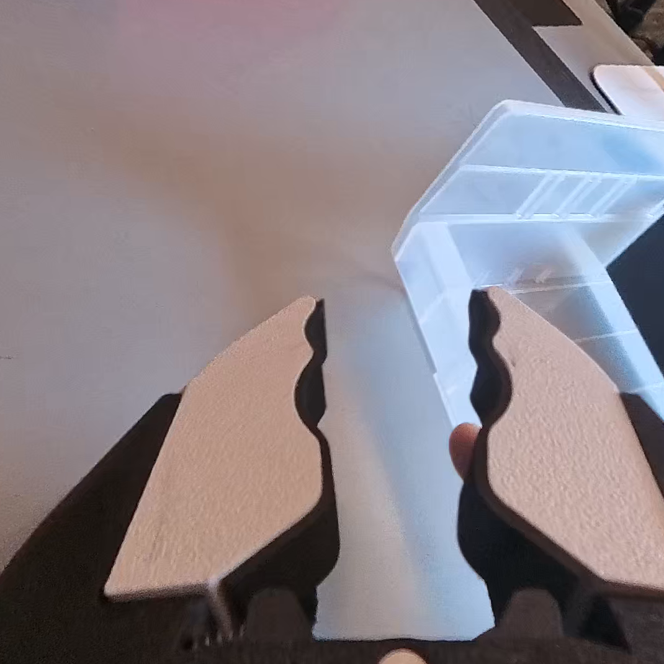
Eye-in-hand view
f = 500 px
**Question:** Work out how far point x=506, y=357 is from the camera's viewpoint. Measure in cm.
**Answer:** About 10 centimeters

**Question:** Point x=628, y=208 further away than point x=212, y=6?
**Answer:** No

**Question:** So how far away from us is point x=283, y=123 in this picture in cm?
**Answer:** About 28 centimeters

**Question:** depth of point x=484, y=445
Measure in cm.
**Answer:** About 8 centimeters

